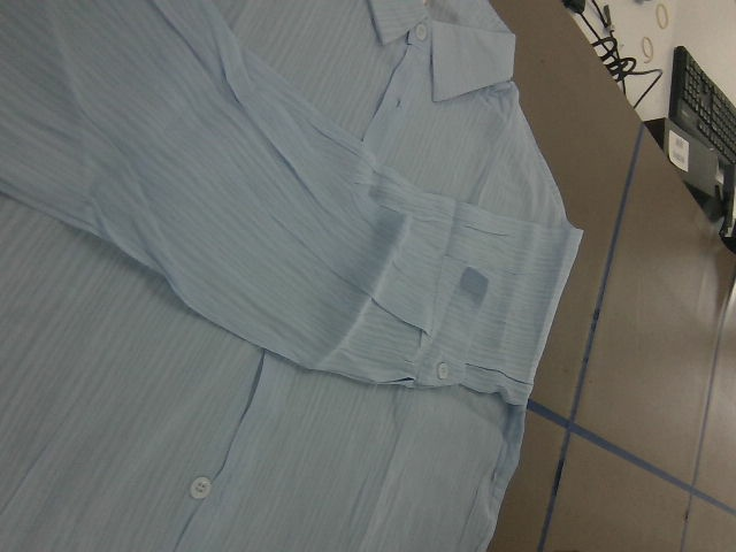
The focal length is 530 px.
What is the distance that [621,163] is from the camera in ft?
2.137

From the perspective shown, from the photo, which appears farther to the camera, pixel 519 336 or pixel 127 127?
pixel 519 336

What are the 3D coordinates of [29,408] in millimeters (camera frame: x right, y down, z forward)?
(-164, 63, 258)

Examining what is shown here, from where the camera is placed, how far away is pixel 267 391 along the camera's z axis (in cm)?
34.2

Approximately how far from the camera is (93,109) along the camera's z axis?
10.67 inches

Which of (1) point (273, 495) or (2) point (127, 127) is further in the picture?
(1) point (273, 495)

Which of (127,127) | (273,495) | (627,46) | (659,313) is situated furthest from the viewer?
(627,46)

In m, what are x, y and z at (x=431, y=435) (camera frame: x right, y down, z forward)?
(0.052, 0.129, 0.443)

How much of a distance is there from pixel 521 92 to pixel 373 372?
0.309 m

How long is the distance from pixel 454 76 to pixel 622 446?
50.9cm

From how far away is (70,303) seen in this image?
0.268m

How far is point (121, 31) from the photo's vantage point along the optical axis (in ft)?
0.917

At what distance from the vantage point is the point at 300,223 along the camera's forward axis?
35.3cm

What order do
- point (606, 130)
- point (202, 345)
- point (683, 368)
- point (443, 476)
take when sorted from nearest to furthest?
1. point (202, 345)
2. point (443, 476)
3. point (606, 130)
4. point (683, 368)

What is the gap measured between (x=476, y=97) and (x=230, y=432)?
341mm

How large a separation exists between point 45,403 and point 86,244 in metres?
0.081

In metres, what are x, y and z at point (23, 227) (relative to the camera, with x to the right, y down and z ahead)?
(-0.164, -0.025, 0.254)

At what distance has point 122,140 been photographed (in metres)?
0.280

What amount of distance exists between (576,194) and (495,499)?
0.329m

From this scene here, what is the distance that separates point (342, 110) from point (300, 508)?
0.900 ft

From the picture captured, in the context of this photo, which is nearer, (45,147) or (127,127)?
(45,147)

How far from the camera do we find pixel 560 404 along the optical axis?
22.72 inches

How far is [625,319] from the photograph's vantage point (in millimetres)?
670
